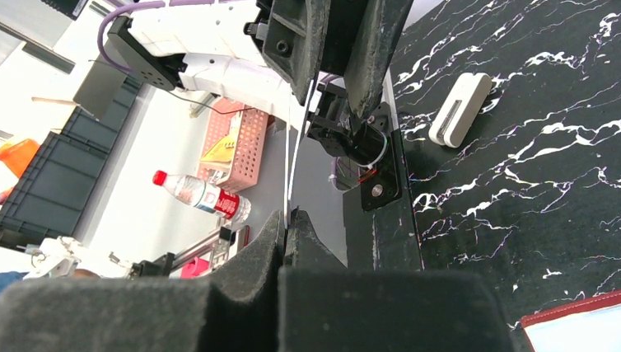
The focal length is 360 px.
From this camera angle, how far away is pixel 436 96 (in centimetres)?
54.8

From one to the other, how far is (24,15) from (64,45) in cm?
30.9

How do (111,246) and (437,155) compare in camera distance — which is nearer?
(437,155)

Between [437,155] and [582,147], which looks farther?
[437,155]

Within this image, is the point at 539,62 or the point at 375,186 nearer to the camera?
the point at 539,62

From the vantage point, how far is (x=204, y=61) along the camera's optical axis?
48.0cm

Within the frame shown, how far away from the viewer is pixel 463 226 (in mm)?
422

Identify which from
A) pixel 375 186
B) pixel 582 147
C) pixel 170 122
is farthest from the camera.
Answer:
pixel 170 122

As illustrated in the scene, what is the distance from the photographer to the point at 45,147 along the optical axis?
6.717 ft

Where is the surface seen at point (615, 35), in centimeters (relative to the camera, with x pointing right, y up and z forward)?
(32.9, 15.2, 38.3)

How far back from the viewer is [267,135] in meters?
0.956

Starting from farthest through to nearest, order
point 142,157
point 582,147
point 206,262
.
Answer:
point 142,157
point 206,262
point 582,147

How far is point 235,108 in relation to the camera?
0.935 meters

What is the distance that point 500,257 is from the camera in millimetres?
375

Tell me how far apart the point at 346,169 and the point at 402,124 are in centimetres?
12.4

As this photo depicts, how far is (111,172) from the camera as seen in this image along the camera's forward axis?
2232 mm

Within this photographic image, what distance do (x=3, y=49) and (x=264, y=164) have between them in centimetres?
268.5

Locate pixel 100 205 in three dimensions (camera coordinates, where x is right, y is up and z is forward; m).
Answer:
(-1.260, -0.177, 2.114)

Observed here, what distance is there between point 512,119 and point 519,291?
205 mm

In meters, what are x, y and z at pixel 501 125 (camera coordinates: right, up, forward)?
(0.235, 0.062, 0.440)

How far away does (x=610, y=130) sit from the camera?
348 millimetres

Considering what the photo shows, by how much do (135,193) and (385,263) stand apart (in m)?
2.159

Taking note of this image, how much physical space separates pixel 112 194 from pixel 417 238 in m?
2.192
